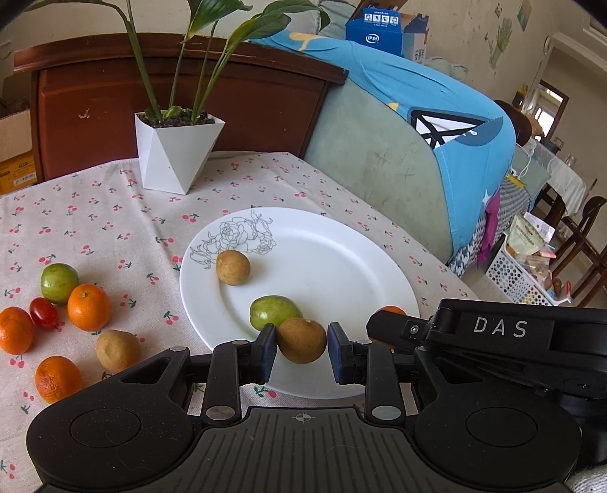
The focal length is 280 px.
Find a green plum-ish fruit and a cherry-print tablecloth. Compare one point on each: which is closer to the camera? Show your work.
Green plum-ish fruit: pixel (274, 311), depth ≈ 18.3 cm
Cherry-print tablecloth: pixel (95, 212), depth ≈ 23.2 cm
Depths: 18.3 < 23.2
Closer: green plum-ish fruit
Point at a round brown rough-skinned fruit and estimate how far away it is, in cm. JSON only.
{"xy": [302, 339], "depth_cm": 13.7}
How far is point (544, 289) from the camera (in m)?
0.87
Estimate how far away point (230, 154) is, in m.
0.41
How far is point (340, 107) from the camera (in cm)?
44.2
